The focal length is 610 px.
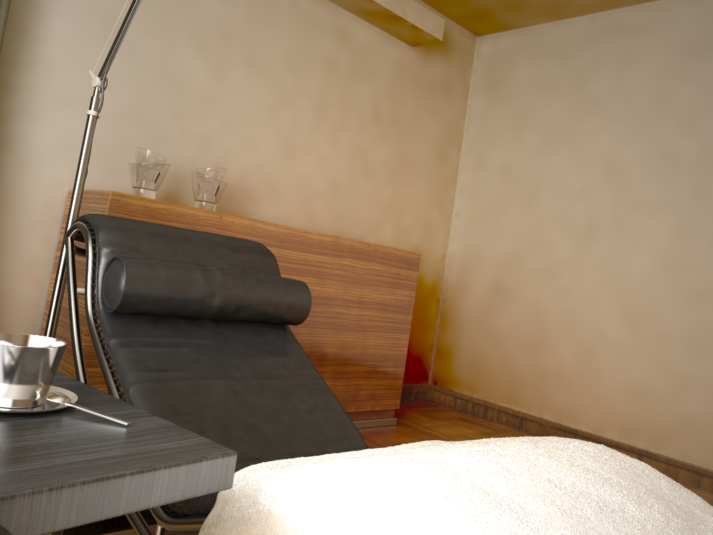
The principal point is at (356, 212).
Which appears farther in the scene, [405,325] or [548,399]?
[548,399]

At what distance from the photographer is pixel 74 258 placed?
1.62 m

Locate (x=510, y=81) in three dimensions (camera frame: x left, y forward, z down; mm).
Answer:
(-1003, 4000, -851)

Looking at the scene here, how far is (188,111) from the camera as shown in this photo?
2.78 meters

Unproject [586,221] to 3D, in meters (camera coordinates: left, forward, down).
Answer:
(-1.30, 3.47, 0.05)

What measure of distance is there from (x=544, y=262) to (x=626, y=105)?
3.25 ft

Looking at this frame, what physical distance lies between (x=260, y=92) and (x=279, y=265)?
0.93 m

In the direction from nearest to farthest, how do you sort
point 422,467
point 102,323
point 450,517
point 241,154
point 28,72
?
point 450,517
point 422,467
point 102,323
point 28,72
point 241,154

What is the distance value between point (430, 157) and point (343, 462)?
3.22 meters

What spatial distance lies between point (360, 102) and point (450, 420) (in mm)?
1880

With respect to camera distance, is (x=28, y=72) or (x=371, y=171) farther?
(x=371, y=171)

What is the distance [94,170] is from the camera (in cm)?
250

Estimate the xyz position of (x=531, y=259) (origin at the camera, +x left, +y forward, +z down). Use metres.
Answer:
(-1.04, 3.67, 0.28)

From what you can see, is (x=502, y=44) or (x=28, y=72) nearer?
(x=28, y=72)

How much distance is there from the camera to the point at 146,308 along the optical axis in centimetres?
143

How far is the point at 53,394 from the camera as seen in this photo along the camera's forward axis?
0.79 meters

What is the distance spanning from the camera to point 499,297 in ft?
12.4

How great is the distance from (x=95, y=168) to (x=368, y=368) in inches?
61.2

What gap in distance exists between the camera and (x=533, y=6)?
3.69 m

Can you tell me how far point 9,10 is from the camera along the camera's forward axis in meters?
2.27

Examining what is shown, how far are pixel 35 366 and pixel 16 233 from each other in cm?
178

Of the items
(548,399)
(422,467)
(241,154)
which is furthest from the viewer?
(548,399)

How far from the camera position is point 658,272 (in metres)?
3.15
